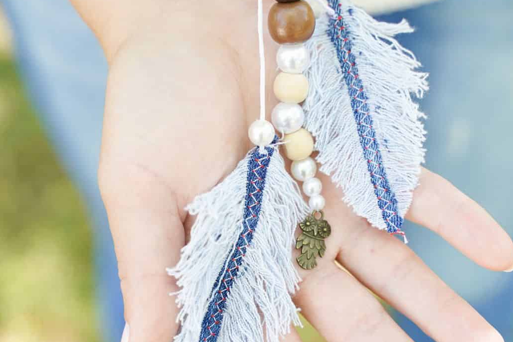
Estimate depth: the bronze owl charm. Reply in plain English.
Roughly 15.3 inches from the viewpoint.

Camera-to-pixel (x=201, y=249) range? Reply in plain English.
The camera is 14.6 inches from pixel (x=201, y=249).

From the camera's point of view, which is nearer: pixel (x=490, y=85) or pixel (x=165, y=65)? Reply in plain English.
Going with pixel (x=165, y=65).

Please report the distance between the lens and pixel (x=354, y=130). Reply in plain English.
Roughly 15.7 inches.

